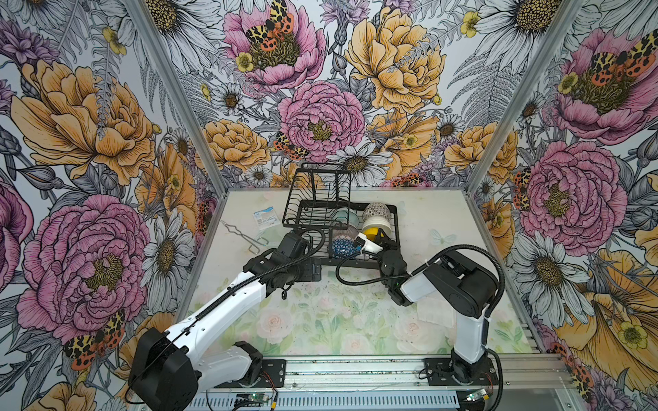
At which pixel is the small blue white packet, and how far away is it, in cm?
(265, 218), 112.0 cm
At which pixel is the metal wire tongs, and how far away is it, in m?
(261, 240), 1.058 m
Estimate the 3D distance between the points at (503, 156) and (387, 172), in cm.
46.7
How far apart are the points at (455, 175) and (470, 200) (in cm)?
15.0
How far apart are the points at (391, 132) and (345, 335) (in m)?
0.774
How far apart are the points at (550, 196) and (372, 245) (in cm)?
58.0
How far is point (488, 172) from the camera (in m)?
1.152
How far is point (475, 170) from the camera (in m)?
1.197
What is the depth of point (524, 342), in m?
0.813
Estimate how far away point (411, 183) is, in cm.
127.4
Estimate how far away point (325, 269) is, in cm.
98.3
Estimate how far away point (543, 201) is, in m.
0.848
